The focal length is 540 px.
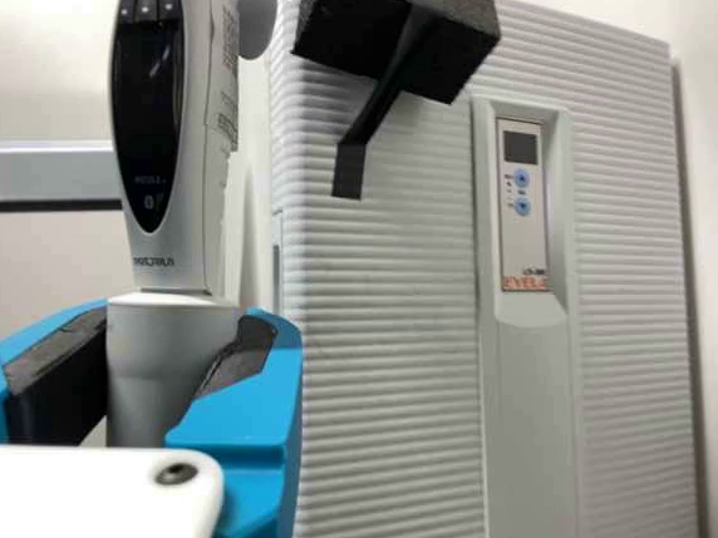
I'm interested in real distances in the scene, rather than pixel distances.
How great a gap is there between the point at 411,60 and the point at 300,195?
9.4 cm

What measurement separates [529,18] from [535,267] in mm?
176

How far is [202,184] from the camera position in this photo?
4.38 inches

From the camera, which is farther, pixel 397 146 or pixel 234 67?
pixel 397 146

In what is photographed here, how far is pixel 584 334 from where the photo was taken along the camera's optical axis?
1.260ft

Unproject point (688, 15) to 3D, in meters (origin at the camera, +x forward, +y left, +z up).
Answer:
(0.444, -0.260, 0.201)

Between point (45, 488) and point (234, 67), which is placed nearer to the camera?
point (45, 488)

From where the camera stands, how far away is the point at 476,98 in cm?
36.6

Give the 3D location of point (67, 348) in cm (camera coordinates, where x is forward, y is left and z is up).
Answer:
(10.2, 5.4, -1.5)

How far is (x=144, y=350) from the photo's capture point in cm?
10.5

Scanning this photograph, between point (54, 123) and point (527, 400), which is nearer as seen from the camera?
point (527, 400)

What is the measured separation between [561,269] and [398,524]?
0.198m

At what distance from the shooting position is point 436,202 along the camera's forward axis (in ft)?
1.139

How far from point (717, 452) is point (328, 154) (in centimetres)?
35.6

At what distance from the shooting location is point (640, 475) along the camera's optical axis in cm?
39.1

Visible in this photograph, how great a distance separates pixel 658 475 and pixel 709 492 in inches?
1.94

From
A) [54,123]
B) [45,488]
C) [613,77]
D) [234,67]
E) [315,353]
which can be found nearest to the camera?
[45,488]

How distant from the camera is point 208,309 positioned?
108 millimetres

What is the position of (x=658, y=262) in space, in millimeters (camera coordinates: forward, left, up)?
(418, -224, 5)

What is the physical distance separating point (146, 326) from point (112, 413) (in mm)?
21

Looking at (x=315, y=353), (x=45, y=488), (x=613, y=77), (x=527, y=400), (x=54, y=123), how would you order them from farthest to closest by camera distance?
(x=54, y=123)
(x=613, y=77)
(x=527, y=400)
(x=315, y=353)
(x=45, y=488)

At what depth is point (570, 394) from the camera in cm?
37.1

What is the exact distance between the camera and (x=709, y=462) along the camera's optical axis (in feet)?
1.352
